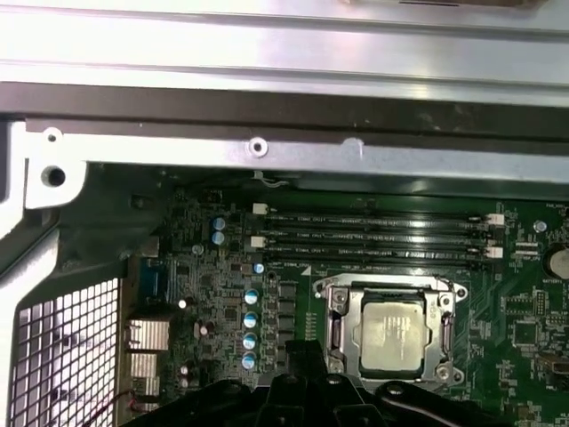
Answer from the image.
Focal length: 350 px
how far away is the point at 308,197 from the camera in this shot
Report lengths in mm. About 233 mm.
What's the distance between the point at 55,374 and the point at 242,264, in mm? About 115 mm.
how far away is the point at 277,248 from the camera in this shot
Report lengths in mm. About 231 mm.
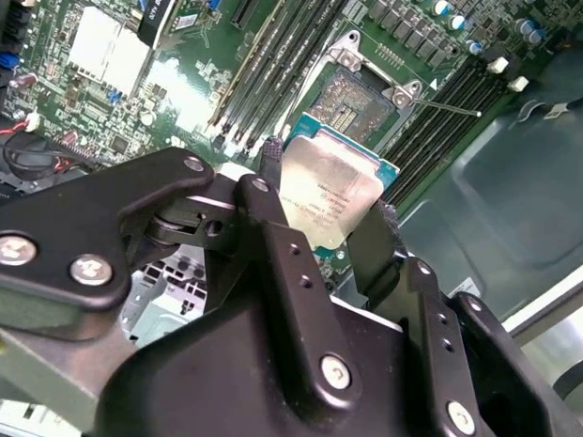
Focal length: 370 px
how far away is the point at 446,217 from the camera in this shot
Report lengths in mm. About 265 mm.
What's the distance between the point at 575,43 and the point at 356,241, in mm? About 213 mm.
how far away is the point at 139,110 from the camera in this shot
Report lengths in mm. About 275 mm.
